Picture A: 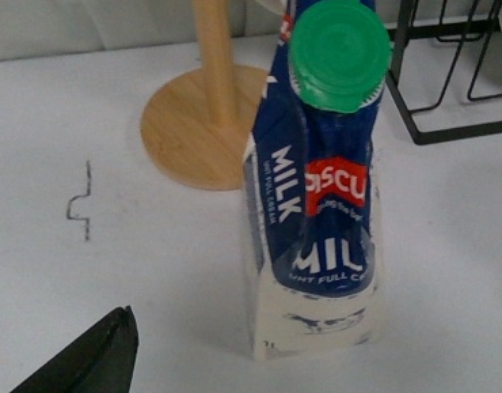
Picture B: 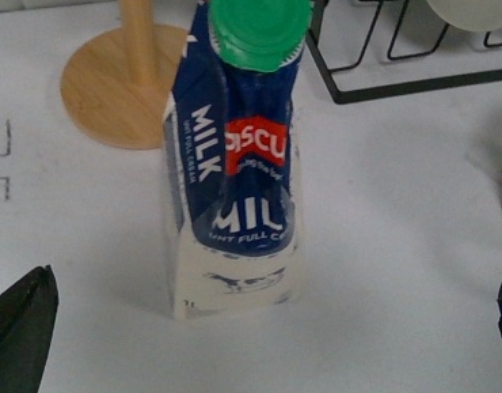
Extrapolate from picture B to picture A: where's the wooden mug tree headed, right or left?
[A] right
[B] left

A

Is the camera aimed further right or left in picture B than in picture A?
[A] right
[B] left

A

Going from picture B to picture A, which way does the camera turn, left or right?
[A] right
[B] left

B

